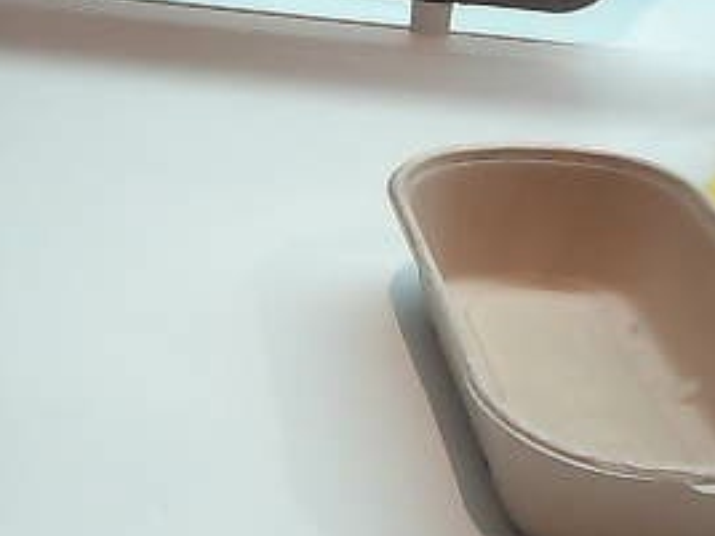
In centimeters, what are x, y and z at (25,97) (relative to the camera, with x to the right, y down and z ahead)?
(-15.3, -7.9, 56.1)

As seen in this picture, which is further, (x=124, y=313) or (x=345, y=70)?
(x=345, y=70)

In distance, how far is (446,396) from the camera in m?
0.383

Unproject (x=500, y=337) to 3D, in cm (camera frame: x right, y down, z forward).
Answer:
(4.9, 2.4, 42.0)

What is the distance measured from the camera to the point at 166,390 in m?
0.374

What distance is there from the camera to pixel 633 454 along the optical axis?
366 mm

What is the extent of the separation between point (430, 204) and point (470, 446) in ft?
0.328

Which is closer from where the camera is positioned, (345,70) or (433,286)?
(433,286)

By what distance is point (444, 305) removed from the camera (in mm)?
341

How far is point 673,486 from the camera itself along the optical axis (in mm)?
289

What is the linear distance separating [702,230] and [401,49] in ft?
0.948

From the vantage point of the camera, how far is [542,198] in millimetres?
446

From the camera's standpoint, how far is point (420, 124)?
57.3 cm

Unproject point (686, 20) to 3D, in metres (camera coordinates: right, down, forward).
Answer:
(0.202, -0.152, 0.749)

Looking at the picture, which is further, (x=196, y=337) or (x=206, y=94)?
(x=206, y=94)

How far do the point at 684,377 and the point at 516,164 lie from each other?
0.324ft

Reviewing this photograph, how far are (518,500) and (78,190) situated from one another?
247mm

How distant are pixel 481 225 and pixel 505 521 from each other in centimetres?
13.8

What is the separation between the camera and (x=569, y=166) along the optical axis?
44.5cm

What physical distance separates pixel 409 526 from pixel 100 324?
0.441 ft

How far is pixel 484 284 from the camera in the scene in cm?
44.5
